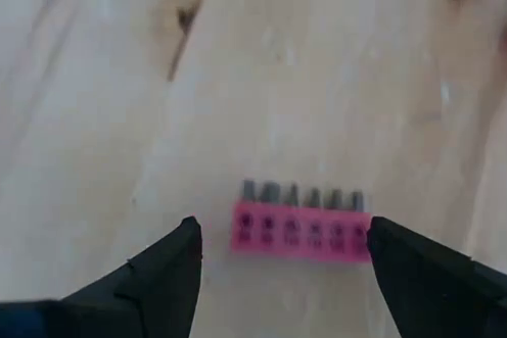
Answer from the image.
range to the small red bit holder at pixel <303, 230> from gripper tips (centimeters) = 1.4
